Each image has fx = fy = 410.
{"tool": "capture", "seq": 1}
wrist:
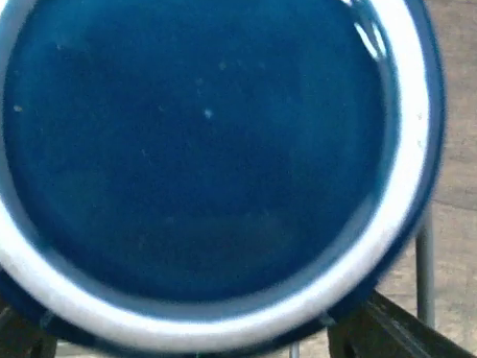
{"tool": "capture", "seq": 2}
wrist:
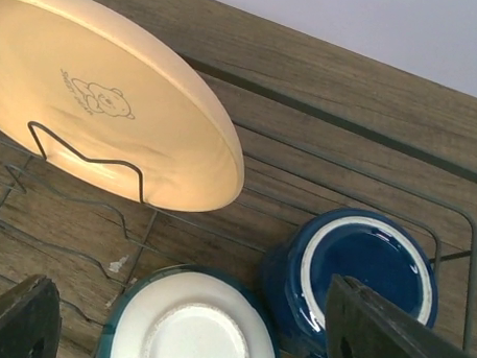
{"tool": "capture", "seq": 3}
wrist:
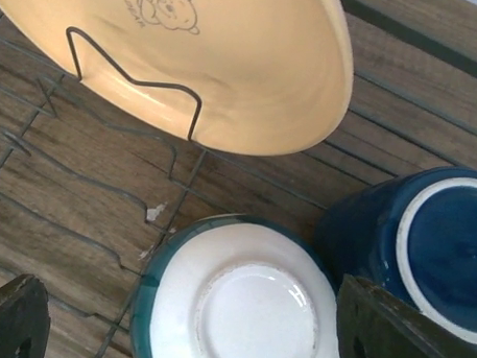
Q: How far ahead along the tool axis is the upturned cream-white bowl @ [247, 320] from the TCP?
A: Approx. 5.7 cm.
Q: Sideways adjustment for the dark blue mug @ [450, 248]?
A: Approximately 11.3 cm right.
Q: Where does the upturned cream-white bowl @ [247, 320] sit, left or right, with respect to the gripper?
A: From what I can see, right.
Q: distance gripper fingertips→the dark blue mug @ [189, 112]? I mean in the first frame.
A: Around 5.2 cm, I'd say.
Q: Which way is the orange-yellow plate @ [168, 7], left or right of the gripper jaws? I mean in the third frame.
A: The answer is left.
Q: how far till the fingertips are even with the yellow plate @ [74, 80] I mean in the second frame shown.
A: Roughly 17.0 cm.
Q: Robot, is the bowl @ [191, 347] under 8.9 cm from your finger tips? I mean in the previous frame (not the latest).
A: No
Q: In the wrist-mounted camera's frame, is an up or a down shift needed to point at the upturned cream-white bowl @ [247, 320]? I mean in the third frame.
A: Down in the wrist-cam view.
